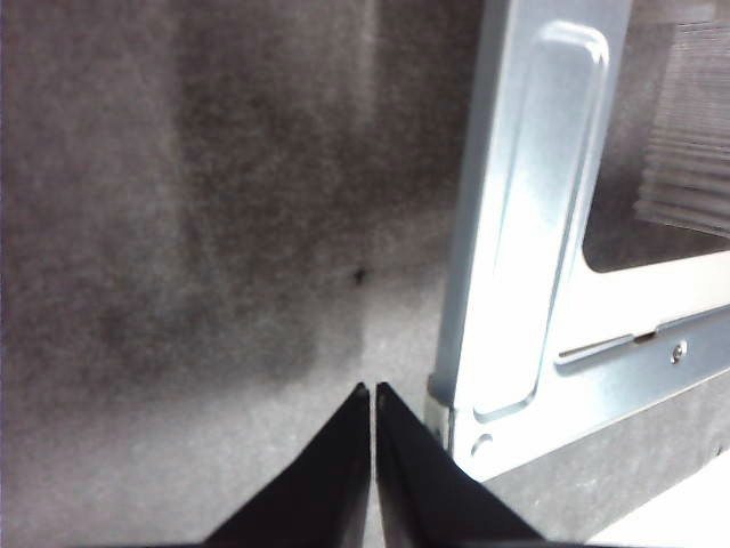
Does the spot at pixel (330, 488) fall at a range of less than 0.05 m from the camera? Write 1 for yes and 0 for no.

0

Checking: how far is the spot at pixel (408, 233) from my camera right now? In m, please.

Approx. 0.132 m

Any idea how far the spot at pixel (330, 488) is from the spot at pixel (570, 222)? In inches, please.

Approx. 2.6 in

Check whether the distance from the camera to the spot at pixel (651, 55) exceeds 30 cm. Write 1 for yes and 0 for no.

0

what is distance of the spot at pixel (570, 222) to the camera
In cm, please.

Approx. 10.1 cm

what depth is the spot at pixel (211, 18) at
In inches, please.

Approx. 3.7 in

